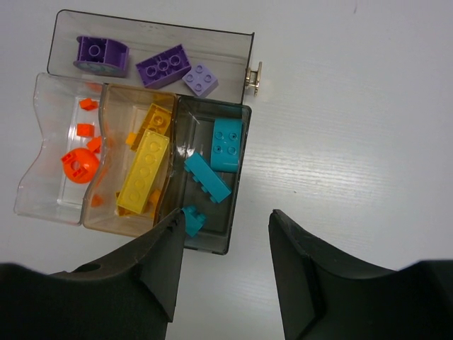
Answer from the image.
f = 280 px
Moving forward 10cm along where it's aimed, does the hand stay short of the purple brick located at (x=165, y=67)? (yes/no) yes
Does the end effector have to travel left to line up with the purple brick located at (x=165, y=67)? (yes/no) yes
